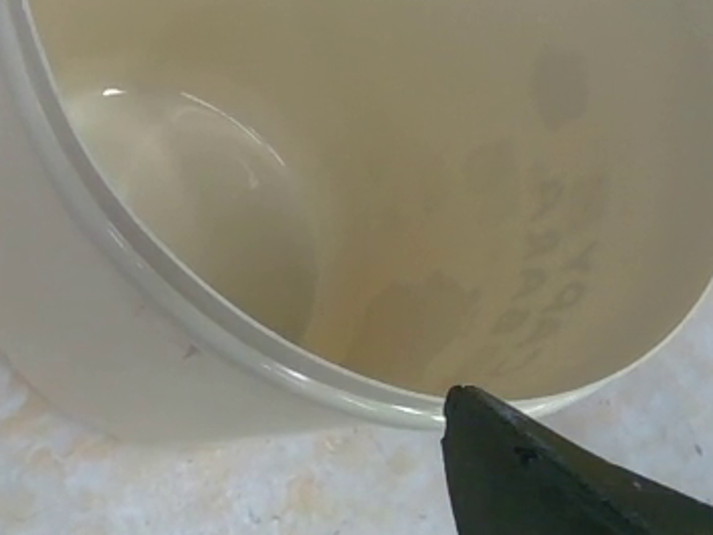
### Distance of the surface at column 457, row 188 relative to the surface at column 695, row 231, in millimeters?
Around 130 mm

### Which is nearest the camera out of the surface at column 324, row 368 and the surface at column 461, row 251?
The surface at column 324, row 368

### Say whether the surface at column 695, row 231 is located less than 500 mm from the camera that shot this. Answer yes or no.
Yes

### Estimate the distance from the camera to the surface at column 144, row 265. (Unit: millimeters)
Around 194 mm

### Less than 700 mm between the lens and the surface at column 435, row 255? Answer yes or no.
Yes

